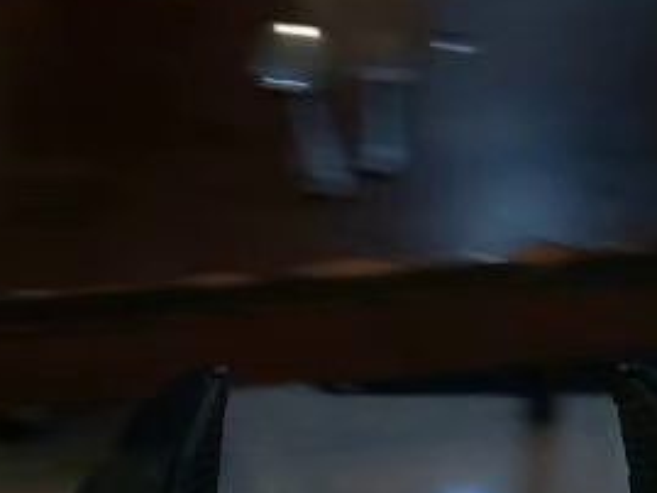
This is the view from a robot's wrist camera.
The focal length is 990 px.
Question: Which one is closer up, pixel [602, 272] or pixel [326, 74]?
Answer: Pixel [602, 272]

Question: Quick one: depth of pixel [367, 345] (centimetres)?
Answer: 41.2 cm

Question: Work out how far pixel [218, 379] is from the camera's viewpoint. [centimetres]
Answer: 10.8 cm

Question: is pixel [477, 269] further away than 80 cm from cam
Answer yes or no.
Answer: No

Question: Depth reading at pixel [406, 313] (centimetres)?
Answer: 40.6 cm

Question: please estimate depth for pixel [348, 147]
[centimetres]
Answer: 49.2 cm

